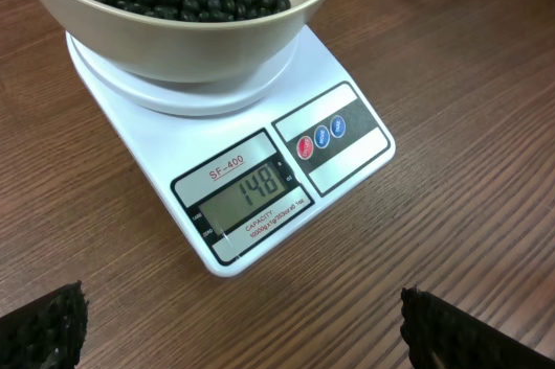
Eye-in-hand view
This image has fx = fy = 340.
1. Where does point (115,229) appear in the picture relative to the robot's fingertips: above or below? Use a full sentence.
In the picture, point (115,229) is above the robot's fingertips.
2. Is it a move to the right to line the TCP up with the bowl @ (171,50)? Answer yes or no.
No
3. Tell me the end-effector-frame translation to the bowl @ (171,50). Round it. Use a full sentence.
The fingertips will meet the bowl @ (171,50) after a gripper-frame move of 3 cm to the left, 6 cm up and 8 cm forward.
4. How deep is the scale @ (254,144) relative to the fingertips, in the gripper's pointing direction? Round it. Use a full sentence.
The approach-axis offset between the TCP and the scale @ (254,144) is 12 cm.
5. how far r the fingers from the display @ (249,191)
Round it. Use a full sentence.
The display @ (249,191) sits 11 cm from the gripper's fingertips.
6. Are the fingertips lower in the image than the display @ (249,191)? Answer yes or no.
Yes.
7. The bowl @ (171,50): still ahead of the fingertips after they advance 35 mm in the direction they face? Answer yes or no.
Yes
